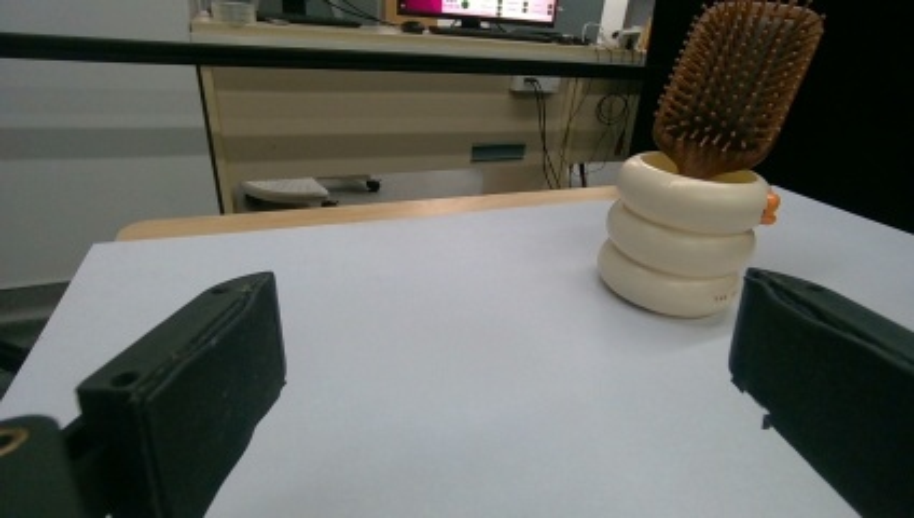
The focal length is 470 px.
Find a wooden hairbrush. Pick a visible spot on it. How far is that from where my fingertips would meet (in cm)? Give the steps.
Where the fingertips would meet: at (497, 290), depth: about 11.4 cm
Wooden hairbrush: at (744, 59), depth: about 32.4 cm
Ahead = object depth - fingertip depth = 32.4 - 11.4 = 21.0 cm
Right of the fingertips: about 19.1 cm
Down from the fingertips: about -14.7 cm
Straight-line distance = sqrt(ahead^2 + right^2 + down^2) = sqrt(21.0^2 + 19.1^2 + (-14.7)^2) = 32.0 cm
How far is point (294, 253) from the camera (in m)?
0.379
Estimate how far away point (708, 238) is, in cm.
30.6
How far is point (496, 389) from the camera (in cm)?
25.8
